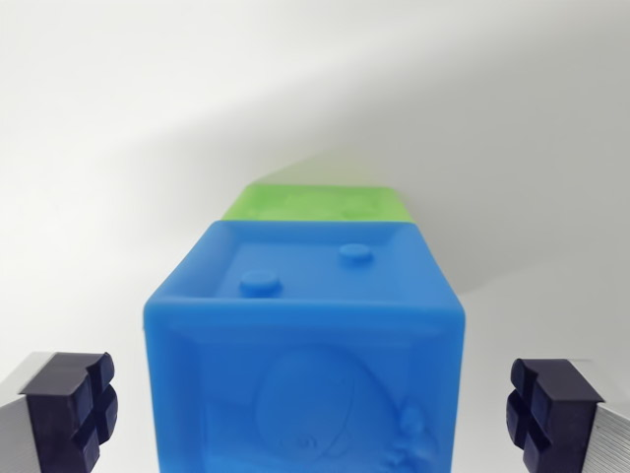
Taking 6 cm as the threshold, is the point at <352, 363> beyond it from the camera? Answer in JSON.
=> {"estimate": true}
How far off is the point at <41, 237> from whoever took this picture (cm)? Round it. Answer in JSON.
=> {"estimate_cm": 18}
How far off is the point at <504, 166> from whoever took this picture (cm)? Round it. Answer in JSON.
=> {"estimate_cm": 18}
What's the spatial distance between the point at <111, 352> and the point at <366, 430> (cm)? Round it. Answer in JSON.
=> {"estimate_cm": 14}
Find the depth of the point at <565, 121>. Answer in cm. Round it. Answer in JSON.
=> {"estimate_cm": 17}
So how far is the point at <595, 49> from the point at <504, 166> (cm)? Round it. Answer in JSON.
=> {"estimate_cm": 5}
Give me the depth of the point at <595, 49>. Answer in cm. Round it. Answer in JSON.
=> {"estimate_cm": 16}
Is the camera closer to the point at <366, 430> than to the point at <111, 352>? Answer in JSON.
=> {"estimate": true}
